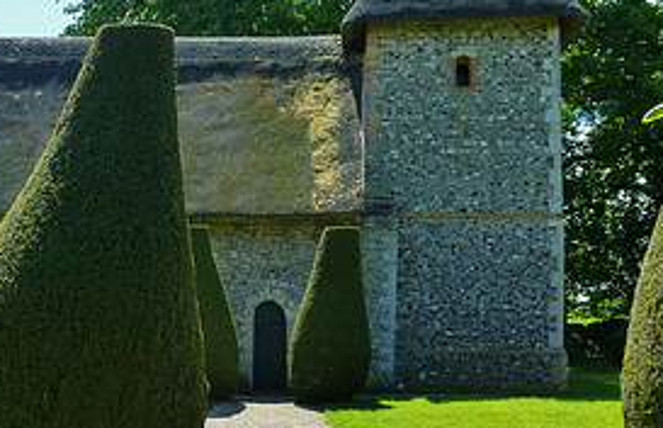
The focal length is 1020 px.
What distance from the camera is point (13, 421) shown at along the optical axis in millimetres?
5635

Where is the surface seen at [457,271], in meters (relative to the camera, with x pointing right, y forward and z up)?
(2.44, 20.25, -1.13)

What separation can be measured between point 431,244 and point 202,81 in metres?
6.49

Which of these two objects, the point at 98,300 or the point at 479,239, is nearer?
the point at 98,300

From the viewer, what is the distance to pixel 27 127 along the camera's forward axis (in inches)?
859

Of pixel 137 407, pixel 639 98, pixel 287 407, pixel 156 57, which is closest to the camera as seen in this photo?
pixel 137 407

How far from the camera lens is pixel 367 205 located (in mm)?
20061

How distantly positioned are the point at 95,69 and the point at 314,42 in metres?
16.8

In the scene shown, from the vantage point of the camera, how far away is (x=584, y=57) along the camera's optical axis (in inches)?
1119

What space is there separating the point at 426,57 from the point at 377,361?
6.23 m

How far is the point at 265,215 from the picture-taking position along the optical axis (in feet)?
64.0

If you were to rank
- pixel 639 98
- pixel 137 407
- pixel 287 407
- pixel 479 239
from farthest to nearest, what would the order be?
pixel 639 98 > pixel 479 239 > pixel 287 407 > pixel 137 407

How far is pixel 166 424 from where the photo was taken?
5.96m

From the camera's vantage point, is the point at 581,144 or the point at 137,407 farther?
the point at 581,144

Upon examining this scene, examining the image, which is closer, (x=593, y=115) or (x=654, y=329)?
(x=654, y=329)

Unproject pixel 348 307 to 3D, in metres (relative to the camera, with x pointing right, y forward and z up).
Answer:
(0.27, 16.93, -1.55)

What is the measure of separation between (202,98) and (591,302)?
49.2 feet

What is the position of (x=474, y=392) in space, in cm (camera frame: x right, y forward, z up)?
(261, 1900, -329)

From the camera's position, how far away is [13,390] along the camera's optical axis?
5.68 m

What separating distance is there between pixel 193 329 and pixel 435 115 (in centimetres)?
1502

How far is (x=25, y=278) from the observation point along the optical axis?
595 centimetres

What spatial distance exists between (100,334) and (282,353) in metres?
14.0

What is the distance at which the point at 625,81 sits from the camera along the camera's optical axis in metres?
28.0
